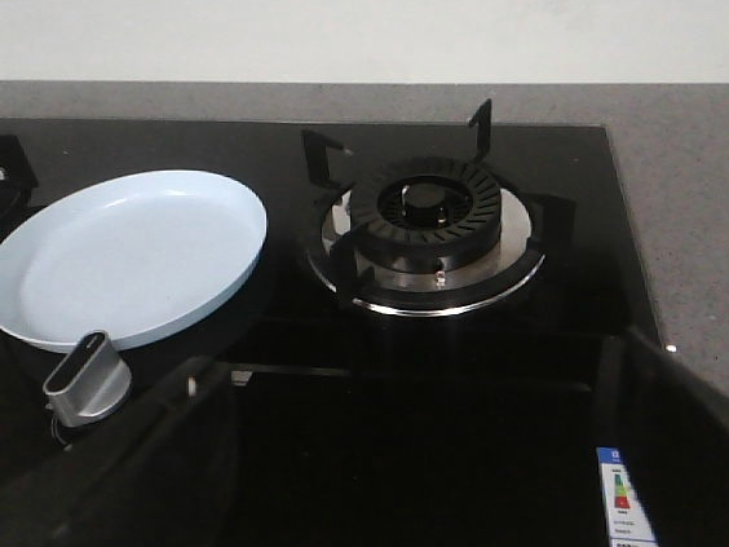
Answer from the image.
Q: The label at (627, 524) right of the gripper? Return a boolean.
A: true
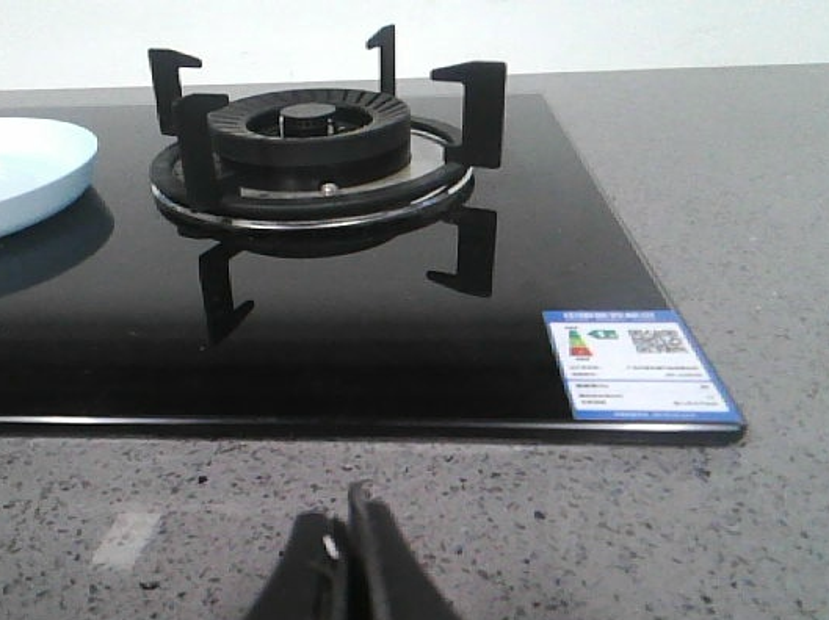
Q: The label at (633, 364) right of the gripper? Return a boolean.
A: true
